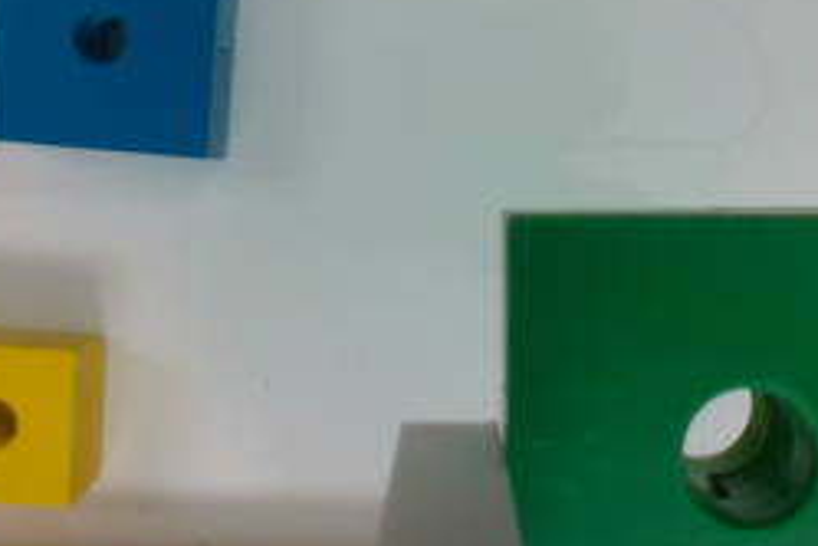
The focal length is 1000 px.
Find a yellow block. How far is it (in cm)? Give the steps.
Pixel: (27, 389)
Endpoints: (29, 333), (29, 501)
Size in the image = 501 - 333 = 168 px
Real size ≈ 5.0 cm
Distance = focal length * real size / size in the image = 1000 * 5.0 / 168 = 29.8 cm
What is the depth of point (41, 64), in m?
0.30
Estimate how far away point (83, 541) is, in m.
0.34
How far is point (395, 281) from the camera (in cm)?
33.3
